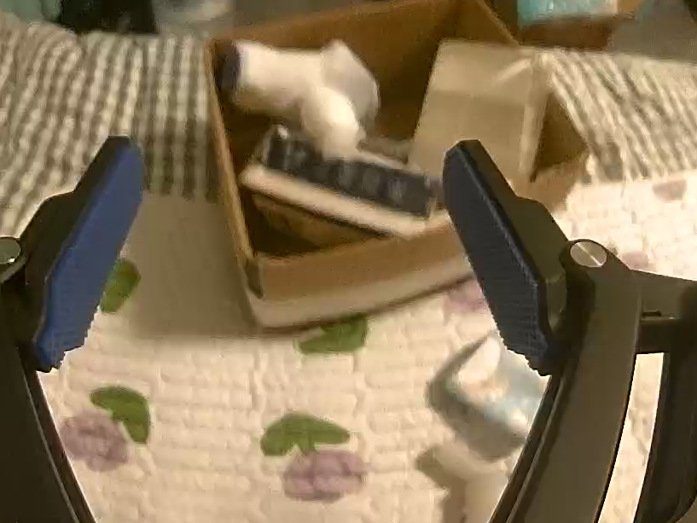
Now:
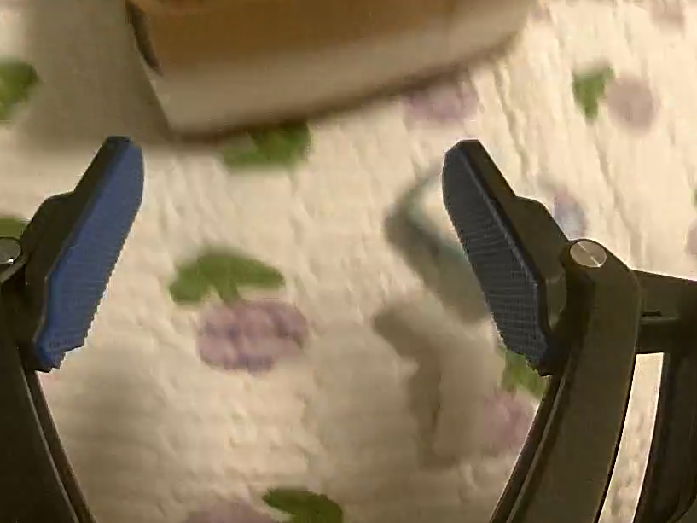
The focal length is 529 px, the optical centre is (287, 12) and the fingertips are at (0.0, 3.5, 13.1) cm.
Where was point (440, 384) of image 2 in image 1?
[464, 506]
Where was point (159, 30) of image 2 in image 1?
[266, 277]
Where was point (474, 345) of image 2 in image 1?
[492, 475]
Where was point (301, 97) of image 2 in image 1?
[364, 303]
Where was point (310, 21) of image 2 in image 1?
[378, 265]
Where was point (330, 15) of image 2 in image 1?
[394, 259]
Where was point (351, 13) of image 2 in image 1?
[410, 255]
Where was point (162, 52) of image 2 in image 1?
[266, 290]
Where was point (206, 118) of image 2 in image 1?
[290, 320]
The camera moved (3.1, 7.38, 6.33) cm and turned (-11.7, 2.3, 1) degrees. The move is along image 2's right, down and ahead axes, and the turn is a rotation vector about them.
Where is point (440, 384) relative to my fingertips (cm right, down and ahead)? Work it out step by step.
Match in image 1: (464, 506)
Lens distortion: too large to triangulate
Estimated depth ~ 18.5 cm
Right of the camera ~ 6.8 cm
Down from the camera ~ 16.5 cm
From the fingertips = (right, down, depth) - fingertips = (6.8, 16.5, 18.5) - (0.0, 3.5, 13.1) = (6.8, 13.0, 5.4) cm
Would closing now pinch that exact spot? no
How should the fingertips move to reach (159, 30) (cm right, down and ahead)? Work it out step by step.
Match in image 1: (266, 277)
Lens distortion: too large to triangulate
Estimated depth ~ 19.7 cm
Right of the camera = (x - centre x) * depth / focal length = (159 - 287) * 19.7 / 529 = -4.8 cm
Down from the camera = (y - centre y) * depth / focal length = (30 - 12) * 19.7 / 529 = 0.7 cm
From the fingertips = (right, down, depth) - fingertips = (-4.8, 0.7, 19.7) - (0.0, 3.5, 13.1) = (-4.8, -2.8, 6.6) cm
Would closing now pinch that exact spot? no
